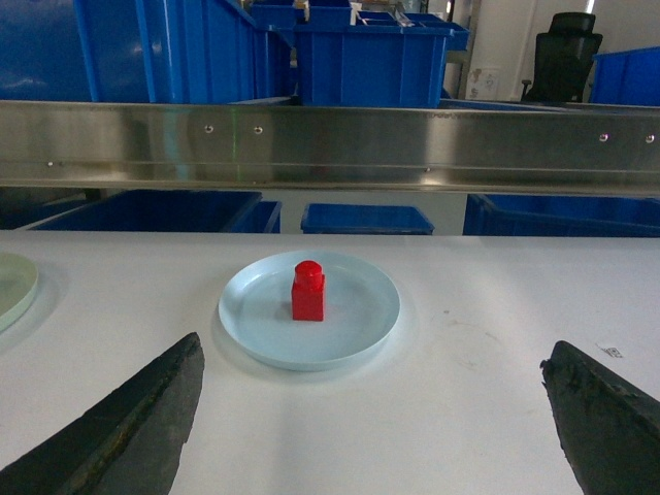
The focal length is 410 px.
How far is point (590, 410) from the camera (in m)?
0.082
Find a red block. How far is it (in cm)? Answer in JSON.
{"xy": [307, 291], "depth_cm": 39.5}
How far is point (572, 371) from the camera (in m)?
0.087
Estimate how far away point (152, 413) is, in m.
0.075
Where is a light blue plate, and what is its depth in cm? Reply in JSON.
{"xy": [363, 304], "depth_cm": 43.8}
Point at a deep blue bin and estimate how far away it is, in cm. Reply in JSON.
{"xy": [493, 213], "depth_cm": 81.5}
